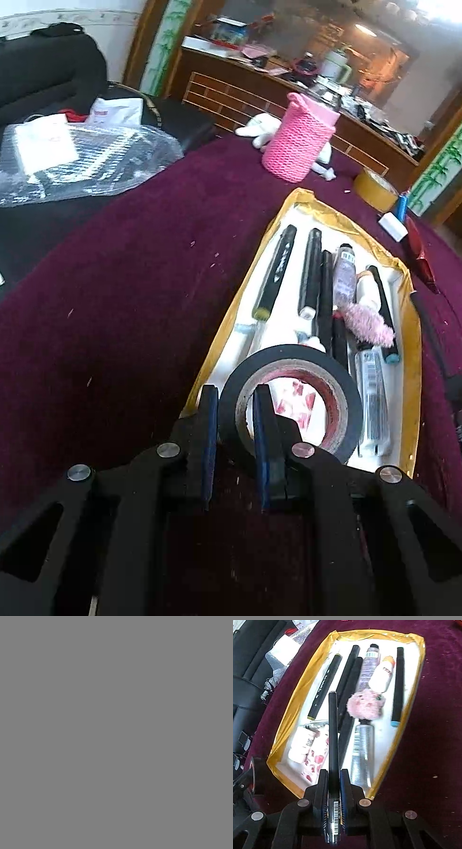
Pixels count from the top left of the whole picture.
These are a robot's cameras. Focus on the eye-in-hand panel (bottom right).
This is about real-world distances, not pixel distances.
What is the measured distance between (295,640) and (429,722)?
0.922 m

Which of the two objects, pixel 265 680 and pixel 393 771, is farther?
pixel 265 680

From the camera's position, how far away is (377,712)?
18.6cm

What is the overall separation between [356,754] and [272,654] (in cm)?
97.7

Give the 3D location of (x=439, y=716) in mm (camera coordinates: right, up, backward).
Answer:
(128, 24, -179)

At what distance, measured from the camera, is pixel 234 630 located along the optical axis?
0.759 metres

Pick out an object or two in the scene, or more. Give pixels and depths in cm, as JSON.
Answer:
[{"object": "shallow cardboard tray", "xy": [417, 638], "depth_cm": 17.2}]

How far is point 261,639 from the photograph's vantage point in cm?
82.0

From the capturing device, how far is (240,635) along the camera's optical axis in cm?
72.0

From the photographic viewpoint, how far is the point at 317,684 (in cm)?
27.0

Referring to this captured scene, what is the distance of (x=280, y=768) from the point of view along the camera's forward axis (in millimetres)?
240

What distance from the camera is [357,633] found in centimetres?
22.7

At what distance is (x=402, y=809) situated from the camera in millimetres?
168

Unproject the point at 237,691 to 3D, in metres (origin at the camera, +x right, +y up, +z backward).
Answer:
(-0.746, 0.303, -0.799)

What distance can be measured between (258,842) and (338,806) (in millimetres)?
66

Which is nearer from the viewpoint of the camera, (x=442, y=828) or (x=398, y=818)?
(x=398, y=818)

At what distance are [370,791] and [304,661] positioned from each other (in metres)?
0.324

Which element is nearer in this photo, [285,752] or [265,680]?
[285,752]
